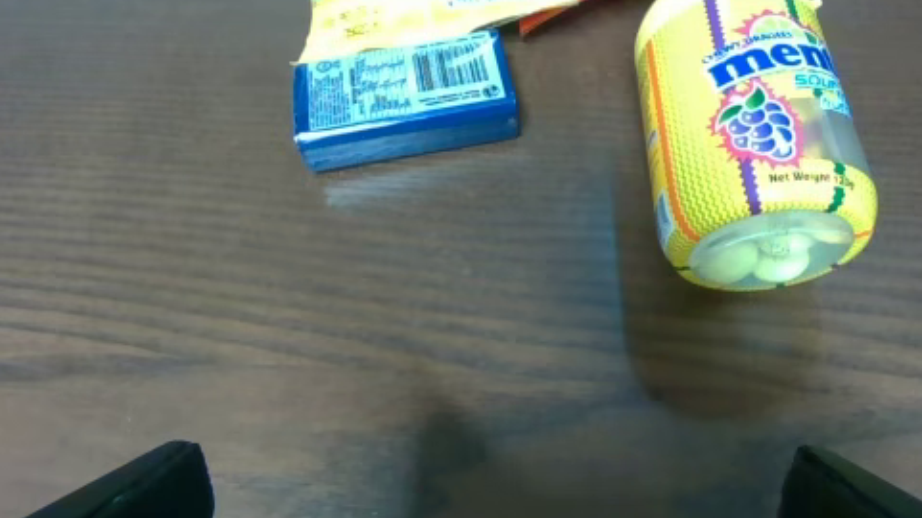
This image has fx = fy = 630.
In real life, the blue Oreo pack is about 3.0 inches long.
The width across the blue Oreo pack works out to 1.5 inches.
